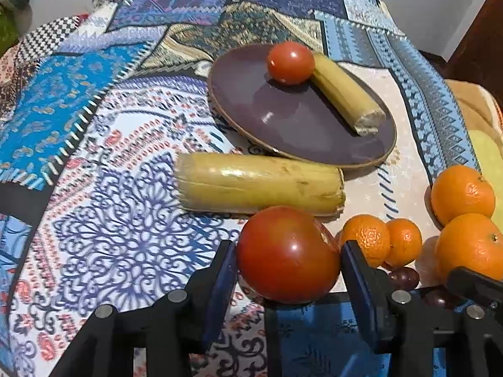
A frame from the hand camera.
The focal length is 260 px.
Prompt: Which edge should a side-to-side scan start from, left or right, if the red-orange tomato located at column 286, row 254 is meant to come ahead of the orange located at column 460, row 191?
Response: Left.

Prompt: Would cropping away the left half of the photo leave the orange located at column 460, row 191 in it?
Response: Yes.

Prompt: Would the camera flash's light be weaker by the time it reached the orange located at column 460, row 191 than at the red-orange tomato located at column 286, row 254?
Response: Yes.

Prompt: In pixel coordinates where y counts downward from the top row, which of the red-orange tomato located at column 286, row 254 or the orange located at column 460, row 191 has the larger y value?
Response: The red-orange tomato.

